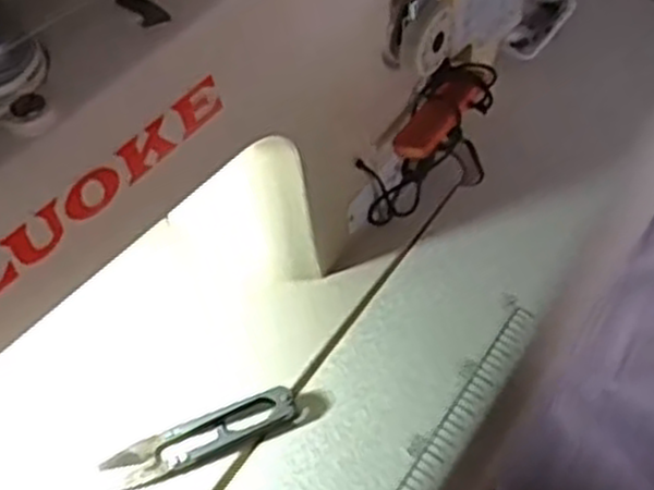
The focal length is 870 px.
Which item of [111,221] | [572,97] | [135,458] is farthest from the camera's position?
[572,97]

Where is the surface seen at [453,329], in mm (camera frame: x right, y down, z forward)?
(72, 47, 492)

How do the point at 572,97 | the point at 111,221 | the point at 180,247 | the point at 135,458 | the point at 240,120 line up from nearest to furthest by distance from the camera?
the point at 111,221, the point at 240,120, the point at 135,458, the point at 180,247, the point at 572,97

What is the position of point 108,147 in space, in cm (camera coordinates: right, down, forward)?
(-8.0, -3.6, 31.9)

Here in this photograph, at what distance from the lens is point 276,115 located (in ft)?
1.31

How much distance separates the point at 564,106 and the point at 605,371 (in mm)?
228

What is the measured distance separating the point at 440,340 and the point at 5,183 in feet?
0.88

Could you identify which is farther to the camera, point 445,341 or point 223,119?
point 445,341

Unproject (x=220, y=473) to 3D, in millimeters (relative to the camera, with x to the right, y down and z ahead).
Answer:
(-53, 114, 451)

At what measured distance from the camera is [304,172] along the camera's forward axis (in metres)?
0.44

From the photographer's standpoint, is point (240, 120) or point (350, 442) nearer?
point (240, 120)

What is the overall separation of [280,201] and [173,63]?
5.68 inches

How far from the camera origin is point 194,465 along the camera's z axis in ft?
1.48

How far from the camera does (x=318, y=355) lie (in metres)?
0.49

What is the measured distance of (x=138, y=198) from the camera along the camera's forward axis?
34.1cm

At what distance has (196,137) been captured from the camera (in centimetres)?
35.3

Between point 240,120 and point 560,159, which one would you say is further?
point 560,159

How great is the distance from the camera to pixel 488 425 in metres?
0.47

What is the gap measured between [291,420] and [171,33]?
0.22 meters

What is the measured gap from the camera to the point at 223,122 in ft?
1.20

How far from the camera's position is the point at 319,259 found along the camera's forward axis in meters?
0.51

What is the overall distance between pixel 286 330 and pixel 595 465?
347 millimetres

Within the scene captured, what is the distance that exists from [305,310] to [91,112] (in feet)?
0.72
